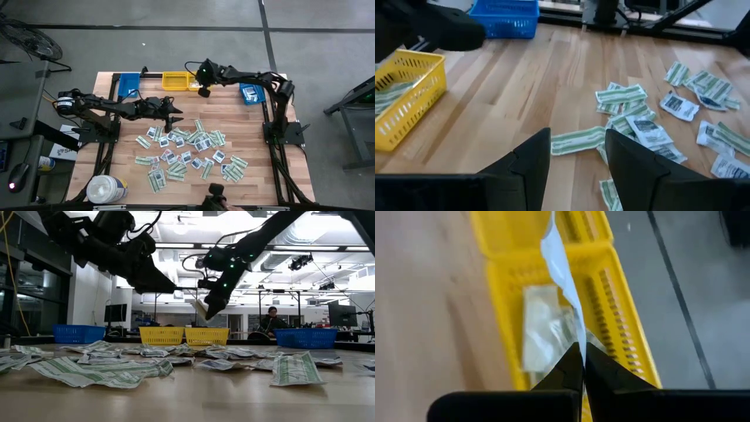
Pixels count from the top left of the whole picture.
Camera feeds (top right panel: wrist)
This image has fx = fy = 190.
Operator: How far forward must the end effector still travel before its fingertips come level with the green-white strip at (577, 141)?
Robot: Approx. 13.6 centimetres
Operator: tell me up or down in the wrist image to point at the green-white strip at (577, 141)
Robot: Down
